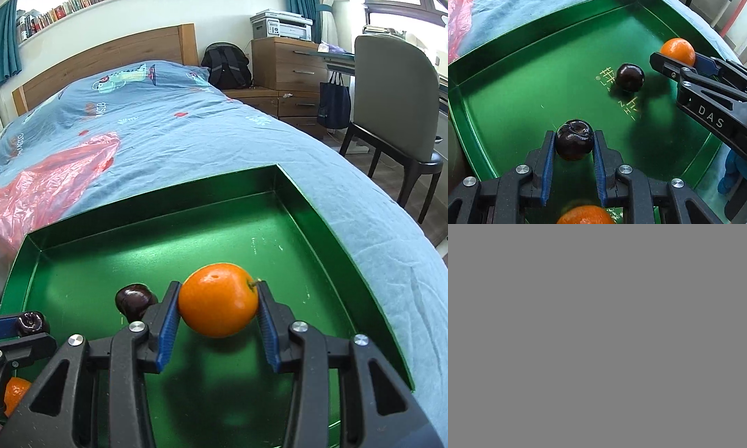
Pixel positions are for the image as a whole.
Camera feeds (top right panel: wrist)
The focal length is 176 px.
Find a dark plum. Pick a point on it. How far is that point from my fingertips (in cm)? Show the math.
Where the fingertips would meet: at (571, 136), depth: about 13.1 cm
Dark plum: at (574, 143), depth: about 10.4 cm
Ahead = object depth - fingertip depth = 10.4 - 13.1 = -2.7 cm
Right of the fingertips: about 0.2 cm
Down from the fingertips: about -0.2 cm
Straight-line distance = sqrt(ahead^2 + right^2 + down^2) = sqrt((-2.7)^2 + 0.2^2 + (-0.2)^2) = 2.7 cm
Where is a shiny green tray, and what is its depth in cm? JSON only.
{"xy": [514, 81], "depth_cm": 17.0}
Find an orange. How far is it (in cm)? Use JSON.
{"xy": [678, 50], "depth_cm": 15.0}
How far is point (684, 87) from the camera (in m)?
0.099
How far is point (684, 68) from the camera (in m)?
0.121
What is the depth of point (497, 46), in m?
0.165
